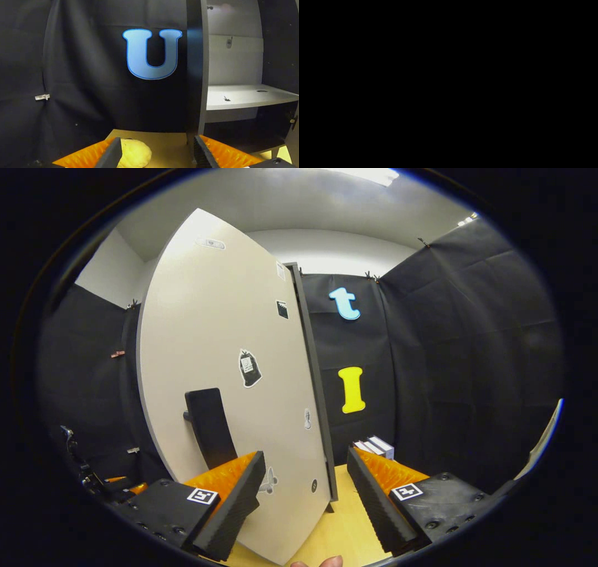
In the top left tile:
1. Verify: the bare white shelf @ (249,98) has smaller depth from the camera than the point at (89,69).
yes
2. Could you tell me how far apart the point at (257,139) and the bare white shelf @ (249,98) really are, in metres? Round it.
0.23 metres
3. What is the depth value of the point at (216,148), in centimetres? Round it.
12 centimetres
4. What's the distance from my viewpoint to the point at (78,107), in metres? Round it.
0.85 metres
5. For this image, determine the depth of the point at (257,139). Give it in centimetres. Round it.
44 centimetres
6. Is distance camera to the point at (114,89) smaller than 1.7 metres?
yes
